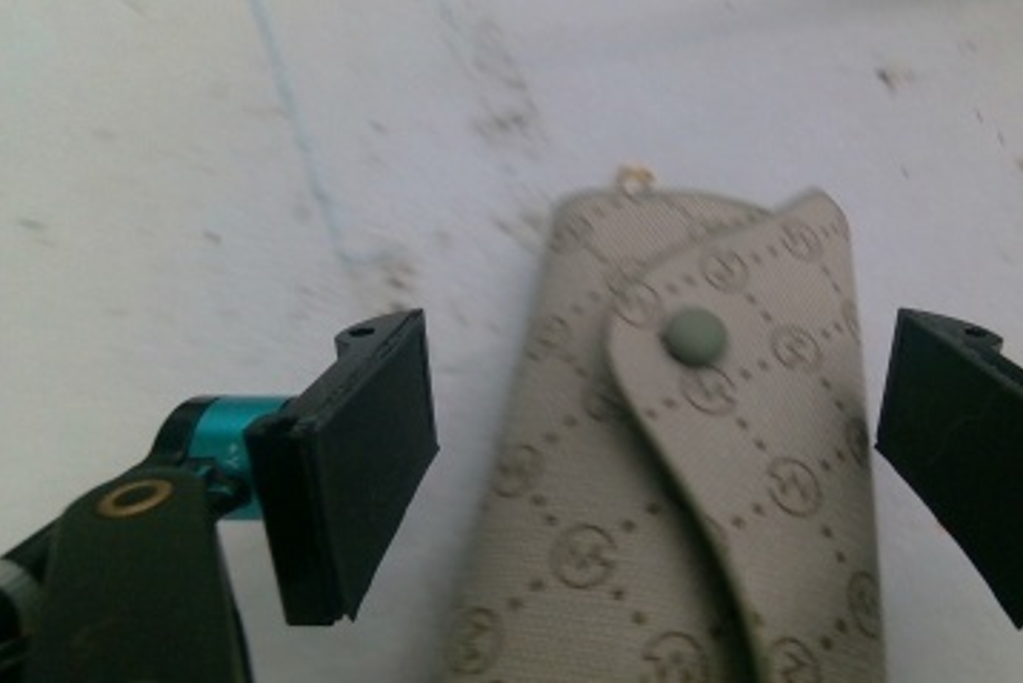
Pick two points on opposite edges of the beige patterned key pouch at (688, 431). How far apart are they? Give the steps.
Actual size ≈ 6.0 cm
Endpoints: (507, 431), (864, 431)
Size in pixels = 864 - 507 = 357 px
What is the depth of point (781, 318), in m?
0.11
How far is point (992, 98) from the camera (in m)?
0.19
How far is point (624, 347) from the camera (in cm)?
10.1
